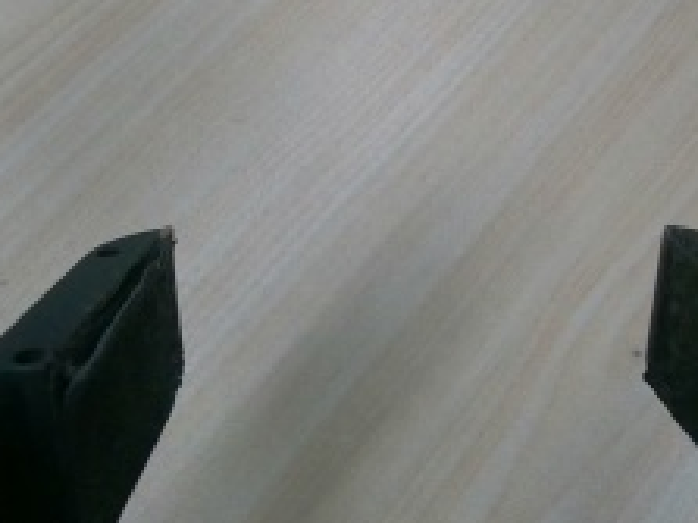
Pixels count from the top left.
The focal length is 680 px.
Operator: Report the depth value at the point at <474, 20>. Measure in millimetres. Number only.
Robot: 177
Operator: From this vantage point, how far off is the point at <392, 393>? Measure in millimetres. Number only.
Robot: 154
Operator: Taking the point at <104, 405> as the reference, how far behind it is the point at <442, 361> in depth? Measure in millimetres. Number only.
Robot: 79
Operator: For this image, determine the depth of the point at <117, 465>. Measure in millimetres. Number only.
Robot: 79
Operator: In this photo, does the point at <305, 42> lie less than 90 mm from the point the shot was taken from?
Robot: No.
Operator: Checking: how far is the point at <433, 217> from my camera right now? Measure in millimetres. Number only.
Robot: 163
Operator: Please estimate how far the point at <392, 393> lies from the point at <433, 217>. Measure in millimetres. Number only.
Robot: 42
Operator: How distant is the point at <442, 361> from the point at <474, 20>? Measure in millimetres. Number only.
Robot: 90
